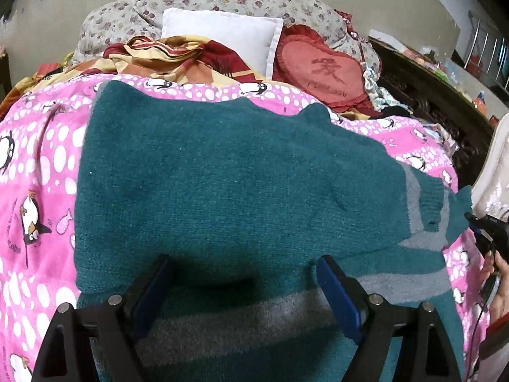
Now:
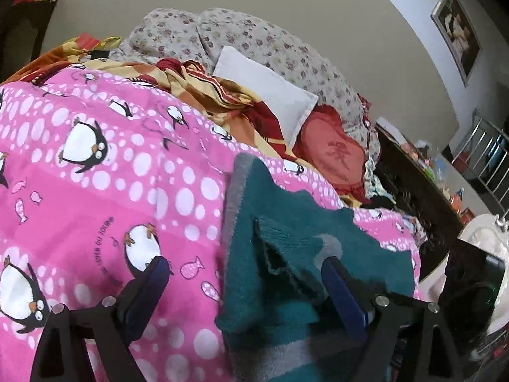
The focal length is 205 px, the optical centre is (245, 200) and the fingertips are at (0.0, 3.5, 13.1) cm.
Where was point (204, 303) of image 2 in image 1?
[70, 258]
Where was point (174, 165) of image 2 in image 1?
[54, 131]
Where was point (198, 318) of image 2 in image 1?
[63, 274]
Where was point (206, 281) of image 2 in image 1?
[73, 233]
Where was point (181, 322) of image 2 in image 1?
[45, 279]
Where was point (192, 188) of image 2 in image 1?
[65, 143]
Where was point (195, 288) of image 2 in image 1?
[65, 242]
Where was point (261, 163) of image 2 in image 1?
[120, 85]
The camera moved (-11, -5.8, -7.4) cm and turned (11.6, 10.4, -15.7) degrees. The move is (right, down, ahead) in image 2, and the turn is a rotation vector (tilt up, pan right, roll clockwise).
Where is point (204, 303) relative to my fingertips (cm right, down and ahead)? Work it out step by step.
In image 1: (70, 258)
Lens distortion: too large to triangulate
Depth by eye ≈ 13.8 cm
Right of the camera ≈ -3.1 cm
Down from the camera ≈ 7.7 cm
Offset = (right, down, depth) − fingertips = (-3.1, 7.7, 13.8) − (0.0, 3.5, 13.1) = (-3.1, 4.2, 0.7) cm
Between the fingers? no
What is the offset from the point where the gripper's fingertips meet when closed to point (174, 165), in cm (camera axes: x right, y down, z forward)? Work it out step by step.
In image 1: (54, 131)
Lens distortion: too large to triangulate
Depth by eye ≈ 17.1 cm
Right of the camera ≈ -6.3 cm
Down from the camera ≈ -3.1 cm
Offset = (right, down, depth) − fingertips = (-6.3, -3.1, 17.1) − (0.0, 3.5, 13.1) = (-6.3, -6.6, 4.0) cm
Between the fingers? no
